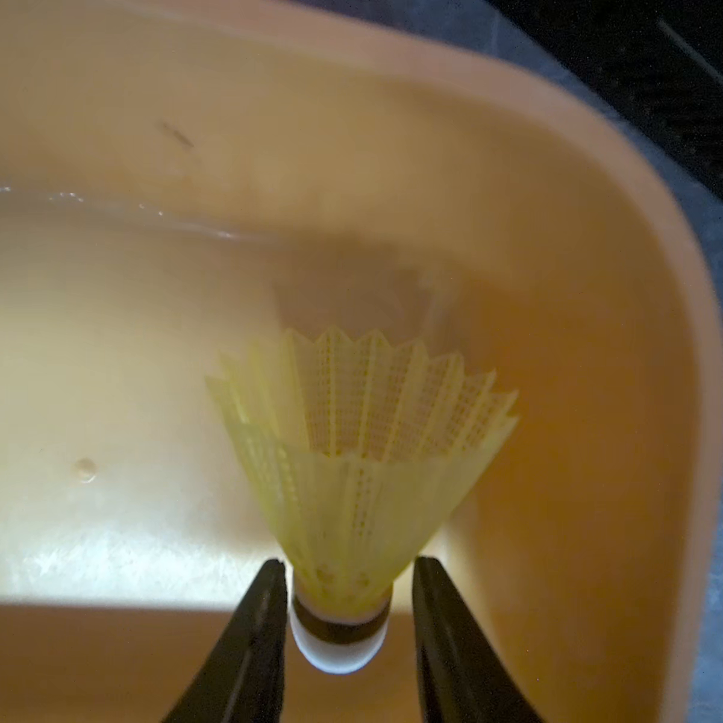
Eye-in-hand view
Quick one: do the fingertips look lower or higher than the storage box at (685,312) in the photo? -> lower
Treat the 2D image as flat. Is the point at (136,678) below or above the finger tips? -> below
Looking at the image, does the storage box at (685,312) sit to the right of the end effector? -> yes
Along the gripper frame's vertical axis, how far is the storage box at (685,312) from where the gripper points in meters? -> 0.065 up
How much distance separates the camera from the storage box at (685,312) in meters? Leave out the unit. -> 0.062
